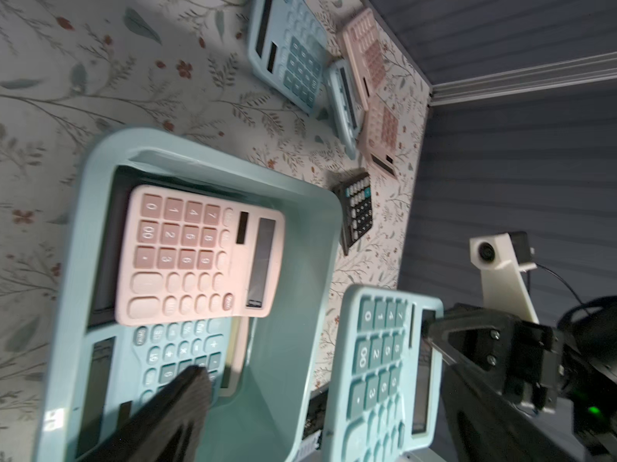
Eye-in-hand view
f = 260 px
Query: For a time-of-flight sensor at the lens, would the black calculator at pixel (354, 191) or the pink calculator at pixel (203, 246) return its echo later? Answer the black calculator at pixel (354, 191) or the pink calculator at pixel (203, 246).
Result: the black calculator
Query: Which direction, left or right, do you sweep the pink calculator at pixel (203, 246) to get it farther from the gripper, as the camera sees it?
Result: left
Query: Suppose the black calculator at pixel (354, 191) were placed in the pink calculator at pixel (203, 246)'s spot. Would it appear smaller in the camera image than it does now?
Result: no
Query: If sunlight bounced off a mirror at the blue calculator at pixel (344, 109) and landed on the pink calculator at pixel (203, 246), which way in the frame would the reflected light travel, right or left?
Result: left
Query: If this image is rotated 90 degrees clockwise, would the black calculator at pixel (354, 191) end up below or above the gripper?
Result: below
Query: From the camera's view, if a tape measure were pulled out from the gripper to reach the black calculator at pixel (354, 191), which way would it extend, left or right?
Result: right
